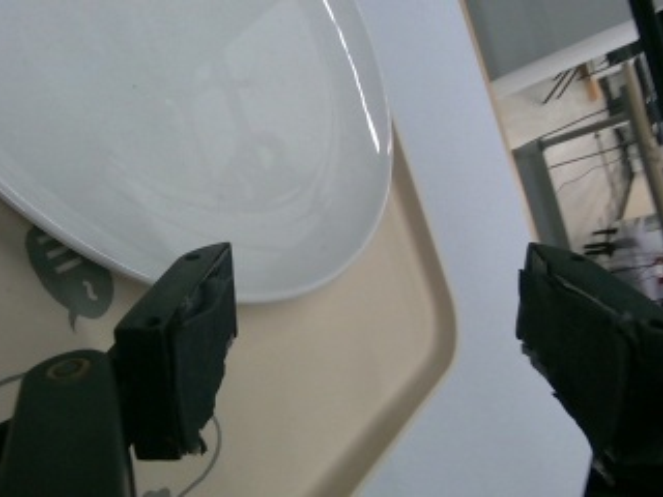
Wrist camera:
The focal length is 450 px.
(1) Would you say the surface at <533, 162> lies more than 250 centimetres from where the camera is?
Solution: No.
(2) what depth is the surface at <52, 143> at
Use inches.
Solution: Approx. 4.9 inches.
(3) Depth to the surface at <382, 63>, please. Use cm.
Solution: Approx. 28.5 centimetres.
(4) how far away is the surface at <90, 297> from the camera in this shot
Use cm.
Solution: Approx. 12.4 centimetres.
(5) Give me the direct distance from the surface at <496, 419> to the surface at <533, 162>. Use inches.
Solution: Approx. 74.3 inches.
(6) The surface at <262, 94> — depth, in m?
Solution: Approx. 0.190 metres.
